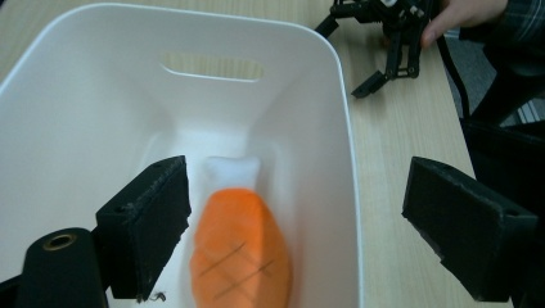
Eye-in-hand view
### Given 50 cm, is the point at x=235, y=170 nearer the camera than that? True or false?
true

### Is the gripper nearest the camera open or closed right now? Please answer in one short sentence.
The gripper is open, with its two black fingers held wide apart.

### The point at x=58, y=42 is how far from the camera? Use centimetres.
17.1 cm.

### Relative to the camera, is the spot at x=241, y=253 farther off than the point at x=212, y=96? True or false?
false

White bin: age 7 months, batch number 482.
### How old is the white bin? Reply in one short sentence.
The white bin is 7 months old.

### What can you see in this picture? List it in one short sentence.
I can see a white bin, an orange object with dark crossed lines, a small white object, a wooden-looking table, black gripper fingers, another black gripper and a person's hand.

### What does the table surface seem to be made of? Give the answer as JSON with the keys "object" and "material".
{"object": "table surface", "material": "wood or wood-look laminate"}

